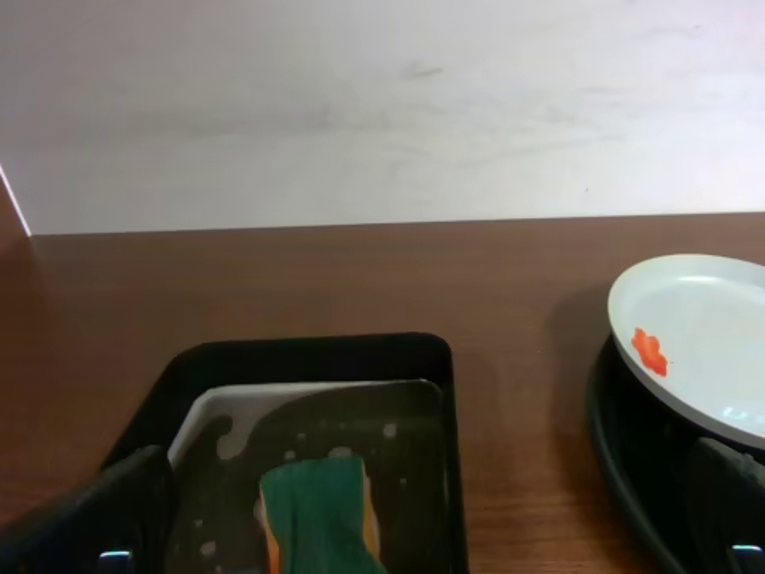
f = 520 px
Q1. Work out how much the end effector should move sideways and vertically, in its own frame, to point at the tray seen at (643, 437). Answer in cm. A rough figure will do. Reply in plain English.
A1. You'd move 13 centimeters to the right and 14 centimeters down.

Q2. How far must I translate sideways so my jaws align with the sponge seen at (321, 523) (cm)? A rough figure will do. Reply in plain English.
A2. Roughly 5 centimeters to the left.

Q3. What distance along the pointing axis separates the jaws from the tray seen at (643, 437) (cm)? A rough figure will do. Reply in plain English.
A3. 17 centimeters along the approach axis.

